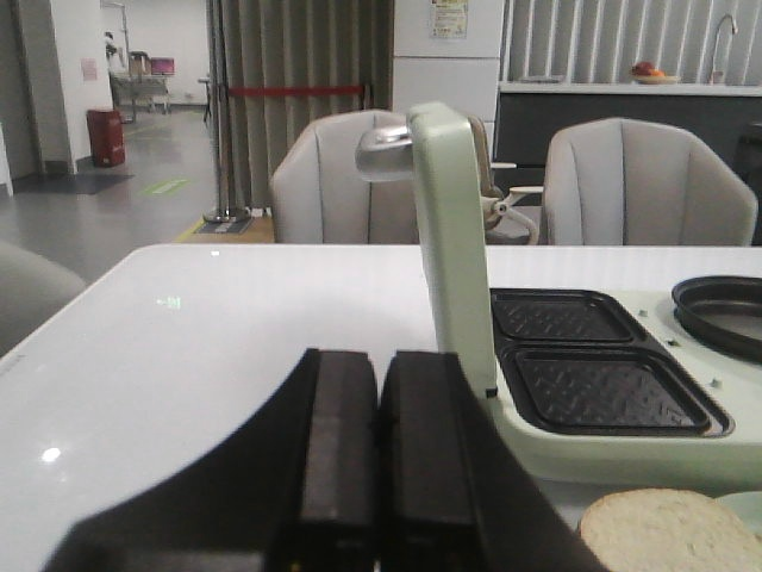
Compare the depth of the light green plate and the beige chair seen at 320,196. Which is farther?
the beige chair
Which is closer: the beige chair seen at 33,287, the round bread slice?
the round bread slice
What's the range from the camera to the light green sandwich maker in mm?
362 mm
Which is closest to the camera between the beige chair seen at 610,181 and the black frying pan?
the black frying pan
